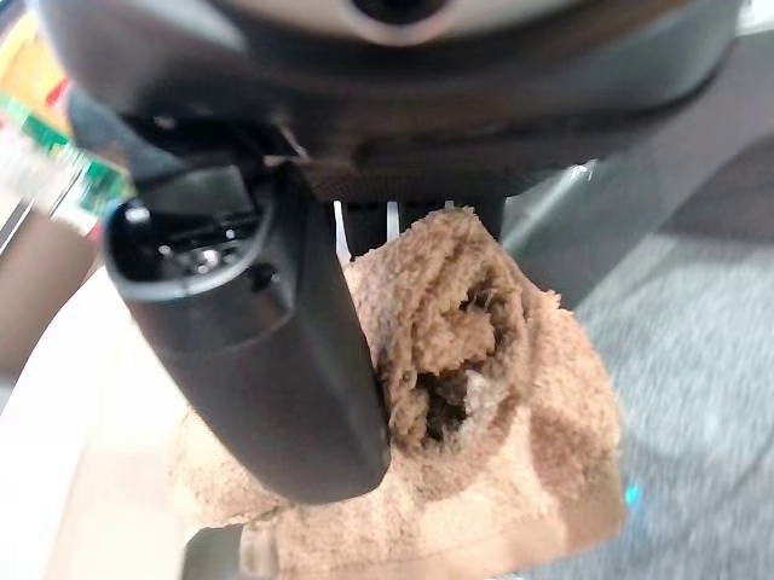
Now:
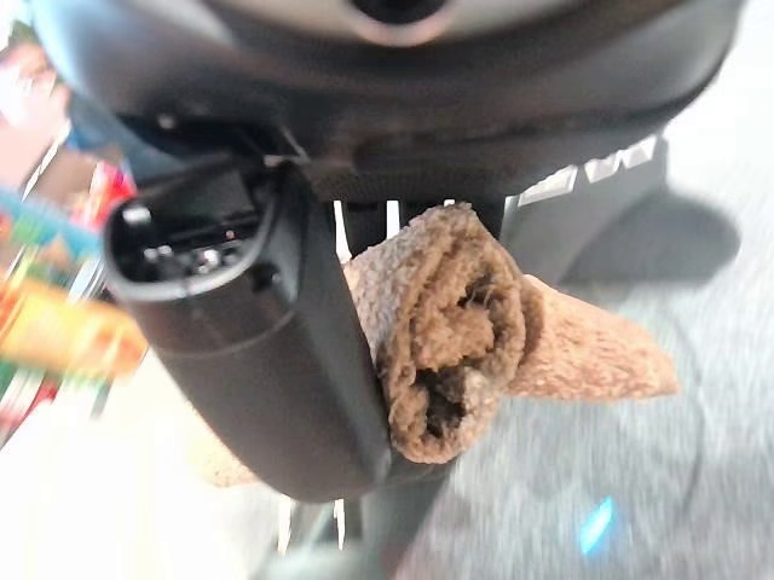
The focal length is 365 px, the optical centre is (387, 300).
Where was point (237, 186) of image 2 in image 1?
on the gripper
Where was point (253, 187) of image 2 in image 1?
on the gripper
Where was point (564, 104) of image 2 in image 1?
on the gripper
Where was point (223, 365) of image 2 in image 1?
on the gripper
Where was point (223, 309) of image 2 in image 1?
on the gripper
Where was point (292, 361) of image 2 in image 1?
on the gripper
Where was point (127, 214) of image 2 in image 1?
on the gripper
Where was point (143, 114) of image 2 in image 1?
on the gripper
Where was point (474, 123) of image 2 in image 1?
on the gripper
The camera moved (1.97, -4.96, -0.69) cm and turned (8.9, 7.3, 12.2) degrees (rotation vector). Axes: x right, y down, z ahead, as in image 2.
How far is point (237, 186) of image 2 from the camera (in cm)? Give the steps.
Match in image 1: it moves with the camera, so can't triangulate
Estimated depth ≈ 6.0 cm
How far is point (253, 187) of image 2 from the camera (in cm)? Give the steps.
Match in image 1: it moves with the camera, so can't triangulate
Estimated depth ≈ 6.2 cm
